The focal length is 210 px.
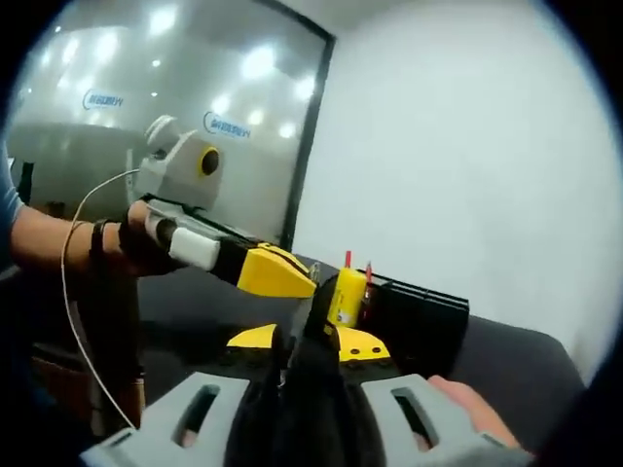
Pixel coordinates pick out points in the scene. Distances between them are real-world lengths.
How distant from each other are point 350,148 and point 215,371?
0.913m

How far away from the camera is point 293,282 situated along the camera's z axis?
12.4 centimetres

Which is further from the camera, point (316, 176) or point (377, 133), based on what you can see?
point (316, 176)

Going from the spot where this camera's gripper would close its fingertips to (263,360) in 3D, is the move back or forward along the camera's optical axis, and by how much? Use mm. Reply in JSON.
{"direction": "back", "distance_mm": 59}

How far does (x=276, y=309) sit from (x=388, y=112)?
2.690 feet

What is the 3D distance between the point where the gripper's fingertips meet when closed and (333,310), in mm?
183

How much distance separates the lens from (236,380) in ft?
0.171

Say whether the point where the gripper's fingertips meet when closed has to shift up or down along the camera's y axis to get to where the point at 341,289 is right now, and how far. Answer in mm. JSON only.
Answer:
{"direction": "down", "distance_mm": 26}

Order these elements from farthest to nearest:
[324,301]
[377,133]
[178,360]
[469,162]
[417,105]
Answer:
[377,133], [417,105], [469,162], [324,301], [178,360]

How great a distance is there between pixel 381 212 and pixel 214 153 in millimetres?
653

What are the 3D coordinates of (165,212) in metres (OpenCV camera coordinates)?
(-0.098, -0.014, 0.116)

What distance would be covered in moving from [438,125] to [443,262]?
467 mm

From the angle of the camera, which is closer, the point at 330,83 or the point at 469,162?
the point at 469,162

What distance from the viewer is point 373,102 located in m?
0.760

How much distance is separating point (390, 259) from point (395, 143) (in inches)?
16.98

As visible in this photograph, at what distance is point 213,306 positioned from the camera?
0.309 m

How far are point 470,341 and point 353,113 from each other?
971 millimetres

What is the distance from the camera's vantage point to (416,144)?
0.616 m

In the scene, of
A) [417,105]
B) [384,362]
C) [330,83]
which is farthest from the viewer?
[330,83]

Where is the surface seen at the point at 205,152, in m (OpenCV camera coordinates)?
(-0.086, -0.067, 0.146)

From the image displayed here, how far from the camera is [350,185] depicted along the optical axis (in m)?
0.823

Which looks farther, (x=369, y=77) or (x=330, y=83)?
(x=330, y=83)

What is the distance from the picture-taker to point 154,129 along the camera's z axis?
11.9 cm

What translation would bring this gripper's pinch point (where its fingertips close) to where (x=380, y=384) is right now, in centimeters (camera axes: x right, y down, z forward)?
(1.3, -0.3, -7.4)

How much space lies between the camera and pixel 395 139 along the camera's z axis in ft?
2.228

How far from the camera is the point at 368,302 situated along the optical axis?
30.9 cm

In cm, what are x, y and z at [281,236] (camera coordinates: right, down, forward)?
(-14.7, 2.1, 107.6)
